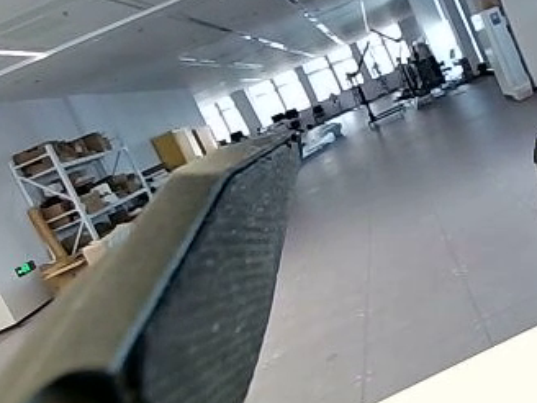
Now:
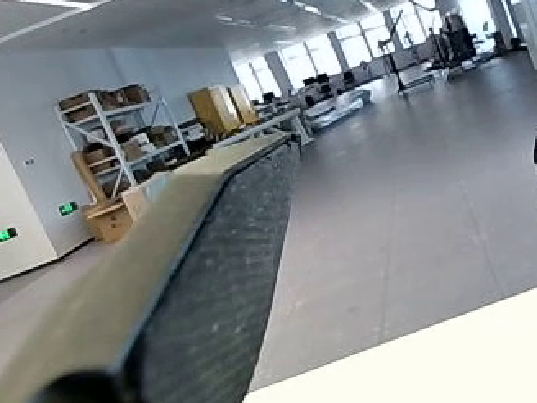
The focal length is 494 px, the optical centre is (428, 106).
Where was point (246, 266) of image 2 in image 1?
on the gripper
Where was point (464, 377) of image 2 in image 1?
out of view
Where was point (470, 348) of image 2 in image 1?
out of view
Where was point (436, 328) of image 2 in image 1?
[415, 386]
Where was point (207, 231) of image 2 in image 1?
on the gripper
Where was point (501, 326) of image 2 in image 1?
[483, 380]
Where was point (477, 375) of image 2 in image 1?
out of view
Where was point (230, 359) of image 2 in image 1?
on the gripper
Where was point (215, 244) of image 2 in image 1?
on the gripper
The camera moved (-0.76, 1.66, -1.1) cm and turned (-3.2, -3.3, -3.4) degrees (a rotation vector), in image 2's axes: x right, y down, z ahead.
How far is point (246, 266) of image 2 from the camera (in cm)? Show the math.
Same point in image 1: it moves with the camera, so can't triangulate
Depth ≈ 7.5 cm
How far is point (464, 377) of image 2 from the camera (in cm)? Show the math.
Same point in image 1: out of view, so can't triangulate
Depth ≈ 42.2 cm
